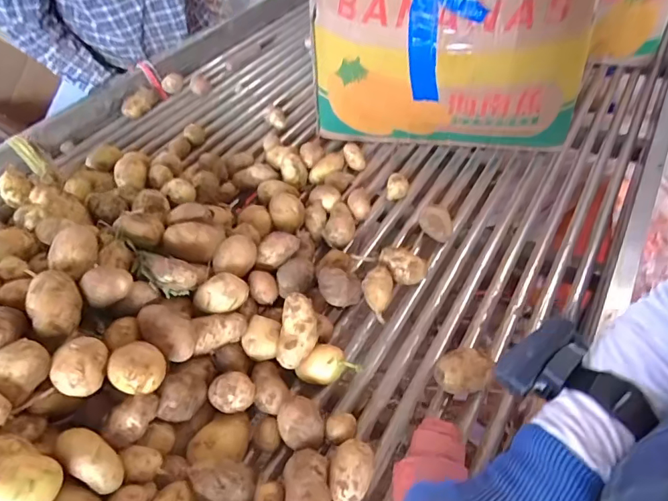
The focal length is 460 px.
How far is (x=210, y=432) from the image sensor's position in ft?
1.50

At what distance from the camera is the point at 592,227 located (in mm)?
687

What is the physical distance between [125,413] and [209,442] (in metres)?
0.08

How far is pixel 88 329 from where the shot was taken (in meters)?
0.47

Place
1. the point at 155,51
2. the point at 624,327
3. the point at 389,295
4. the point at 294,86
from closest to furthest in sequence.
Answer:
the point at 624,327 → the point at 389,295 → the point at 294,86 → the point at 155,51

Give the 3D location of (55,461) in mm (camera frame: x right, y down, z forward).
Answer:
(-219, 167, 371)

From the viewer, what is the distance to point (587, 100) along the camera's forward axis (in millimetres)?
950

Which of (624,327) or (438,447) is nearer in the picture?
(624,327)

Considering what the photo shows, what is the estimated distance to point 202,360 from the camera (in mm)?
518

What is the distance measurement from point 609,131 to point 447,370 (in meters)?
0.60

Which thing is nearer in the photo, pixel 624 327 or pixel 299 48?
pixel 624 327

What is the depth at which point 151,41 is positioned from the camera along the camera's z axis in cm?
114.1

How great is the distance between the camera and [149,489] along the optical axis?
1.354 ft

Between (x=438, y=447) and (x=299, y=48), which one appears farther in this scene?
(x=299, y=48)

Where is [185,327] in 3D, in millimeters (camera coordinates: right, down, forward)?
(-151, 79, 480)

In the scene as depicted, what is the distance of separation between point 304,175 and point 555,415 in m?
0.55

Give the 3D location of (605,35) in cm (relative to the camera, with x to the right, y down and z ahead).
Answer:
(50.0, -39.3, 84.0)

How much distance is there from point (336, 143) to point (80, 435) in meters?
0.61

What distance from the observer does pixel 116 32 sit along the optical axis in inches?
43.11

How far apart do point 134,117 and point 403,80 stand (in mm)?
547

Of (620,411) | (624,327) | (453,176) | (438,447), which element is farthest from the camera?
(453,176)

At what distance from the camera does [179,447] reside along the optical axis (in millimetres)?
464

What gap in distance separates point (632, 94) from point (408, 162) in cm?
51.5
